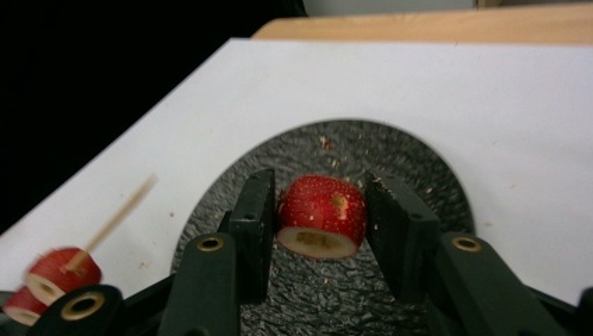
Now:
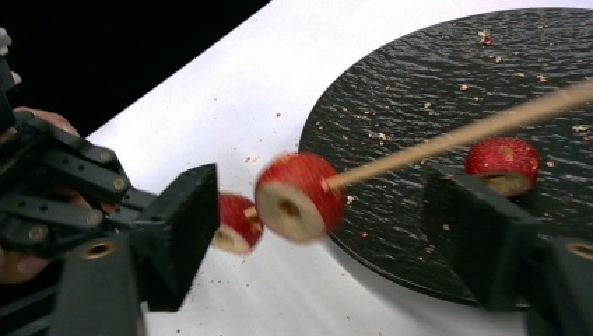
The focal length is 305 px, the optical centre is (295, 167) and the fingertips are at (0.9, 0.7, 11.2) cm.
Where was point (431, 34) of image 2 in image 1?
[288, 136]
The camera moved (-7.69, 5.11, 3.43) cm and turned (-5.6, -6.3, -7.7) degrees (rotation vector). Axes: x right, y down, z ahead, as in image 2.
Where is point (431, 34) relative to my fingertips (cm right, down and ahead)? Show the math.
Match in image 1: (288, 136)
Lens distortion: small
Without the rotation = (288, 136) rotated by (5.6, 6.3, 7.7) degrees = (328, 107)
Parallax in x = 328 - 431 = -103 px
Pixels from centre = 328 - 295 = 33 px
Depth = (focal length * move right - pixels from centre * move ahead) / parallax = (305 * (-7.69) - 33 * 3.43) / (-103) = (-2345.45 - 113.19) / (-103) = -2458.64 / (-103) = 23.9 cm
Right of the camera = (x - centre x) * depth / focal length = (431 - 295) * 23.9 / 305 = 10.7 cm
Down from the camera = (y - centre y) * depth / focal length = (34 - 167) * 23.9 / 305 = -10.4 cm
From the fingertips = (right, down, depth) - fingertips = (10.7, -10.4, 23.9) - (0.9, 0.7, 11.2) = (9.8, -11.1, 12.7) cm
Between the fingers? no
